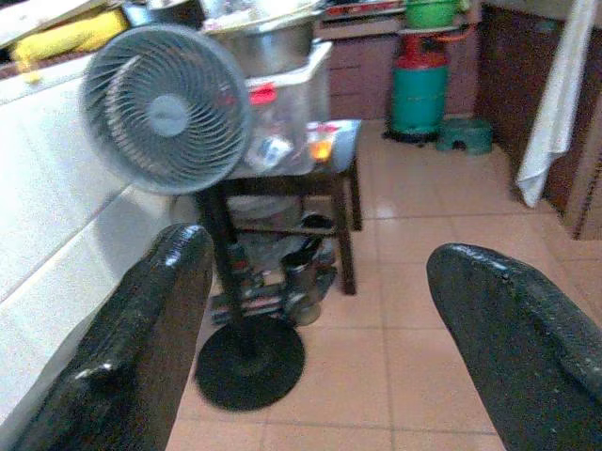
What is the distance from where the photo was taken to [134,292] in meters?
0.067

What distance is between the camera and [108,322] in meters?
0.061

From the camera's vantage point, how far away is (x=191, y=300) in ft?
0.274

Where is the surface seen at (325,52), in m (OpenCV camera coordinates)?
(0.056, -0.466, 1.021)

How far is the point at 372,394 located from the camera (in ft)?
3.018

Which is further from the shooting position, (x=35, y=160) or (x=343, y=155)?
(x=343, y=155)

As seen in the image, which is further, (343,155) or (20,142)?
(343,155)

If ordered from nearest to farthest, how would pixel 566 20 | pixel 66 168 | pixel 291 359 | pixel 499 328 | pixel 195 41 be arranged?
pixel 499 328 < pixel 195 41 < pixel 66 168 < pixel 291 359 < pixel 566 20

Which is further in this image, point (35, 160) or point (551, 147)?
point (551, 147)

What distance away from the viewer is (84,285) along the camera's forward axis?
2.310 ft

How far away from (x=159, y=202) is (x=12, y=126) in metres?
0.380

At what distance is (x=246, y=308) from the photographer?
1124 millimetres

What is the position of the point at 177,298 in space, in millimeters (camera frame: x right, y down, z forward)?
(-24, 14, 73)

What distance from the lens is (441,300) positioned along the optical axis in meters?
0.100

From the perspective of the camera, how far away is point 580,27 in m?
1.052

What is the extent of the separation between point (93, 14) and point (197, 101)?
393 mm

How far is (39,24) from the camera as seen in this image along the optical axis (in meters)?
0.639

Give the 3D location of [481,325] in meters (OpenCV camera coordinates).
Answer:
(0.038, 0.021, 0.082)

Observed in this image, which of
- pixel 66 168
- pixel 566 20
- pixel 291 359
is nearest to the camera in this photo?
pixel 66 168

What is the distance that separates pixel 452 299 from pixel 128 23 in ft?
3.173

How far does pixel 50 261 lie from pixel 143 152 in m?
0.246

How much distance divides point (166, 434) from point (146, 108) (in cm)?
59.0

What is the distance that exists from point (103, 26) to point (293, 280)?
28.79 inches
